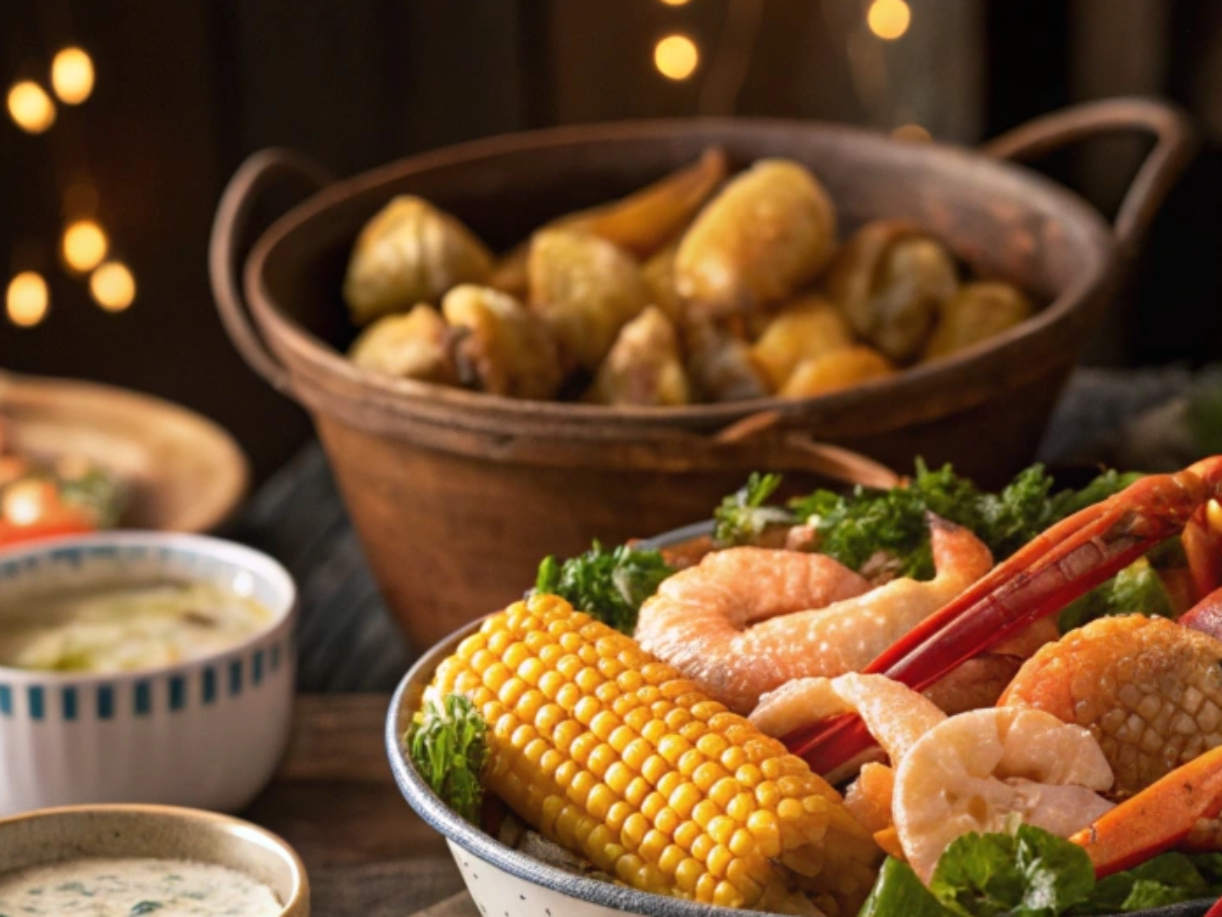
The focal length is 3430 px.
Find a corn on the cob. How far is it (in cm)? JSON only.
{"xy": [649, 770], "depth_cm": 109.0}
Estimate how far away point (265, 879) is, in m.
1.202
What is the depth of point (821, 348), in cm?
151.1
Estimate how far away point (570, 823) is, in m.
1.107
